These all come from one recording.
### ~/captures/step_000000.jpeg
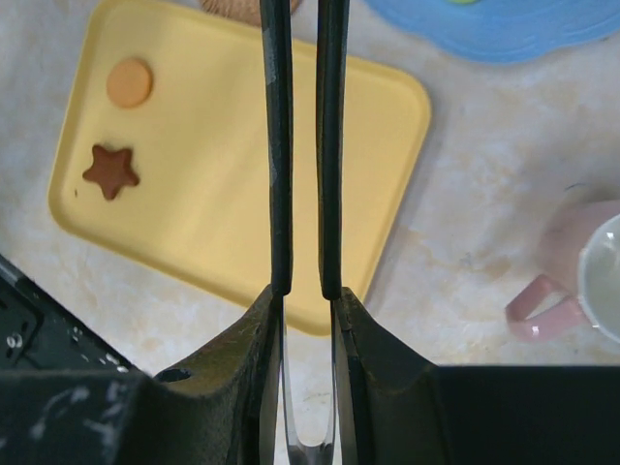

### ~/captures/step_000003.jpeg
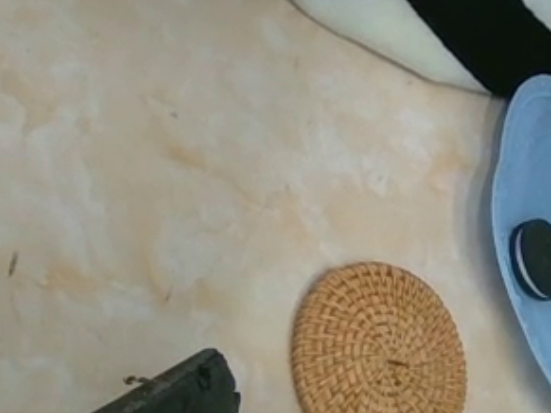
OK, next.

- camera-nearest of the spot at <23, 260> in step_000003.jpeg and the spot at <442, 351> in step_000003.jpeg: The spot at <23, 260> in step_000003.jpeg
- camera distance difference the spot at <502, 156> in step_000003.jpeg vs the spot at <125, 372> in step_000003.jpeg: 12.9 centimetres
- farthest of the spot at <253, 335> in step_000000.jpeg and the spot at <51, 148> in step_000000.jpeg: The spot at <51, 148> in step_000000.jpeg
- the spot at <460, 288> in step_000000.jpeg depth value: 33.6 centimetres
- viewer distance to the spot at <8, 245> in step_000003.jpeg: 30.9 centimetres
